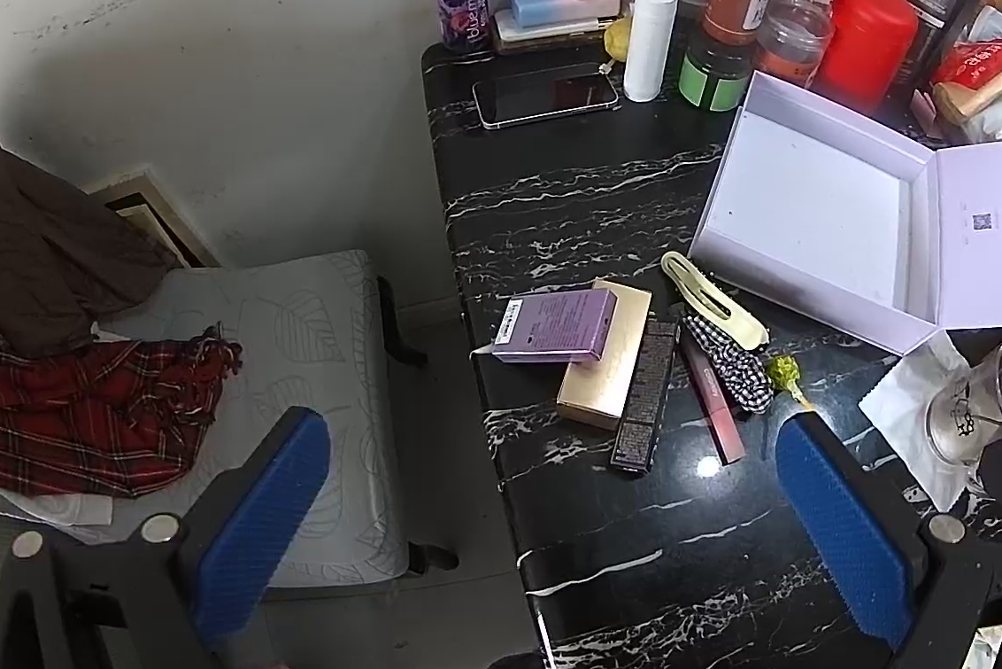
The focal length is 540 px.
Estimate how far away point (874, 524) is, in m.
0.07
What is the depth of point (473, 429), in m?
1.10
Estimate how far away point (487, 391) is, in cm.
39.3
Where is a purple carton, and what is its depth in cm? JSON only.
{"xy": [566, 324], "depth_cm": 36.7}
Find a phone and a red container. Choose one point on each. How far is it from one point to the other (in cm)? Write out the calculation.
Phone: pixel (532, 96), depth ~ 54.9 cm
Red container: pixel (876, 24), depth ~ 44.0 cm
Difference in the image plane ~ 35.4 cm
Depth difference = 54.9 - 44.0 = 10.9 cm
Straight-line distance = sqrt(difference in the image plane**2 + depth difference**2) = sqrt(35.4**2 + 10.9**2) = 37.0 cm
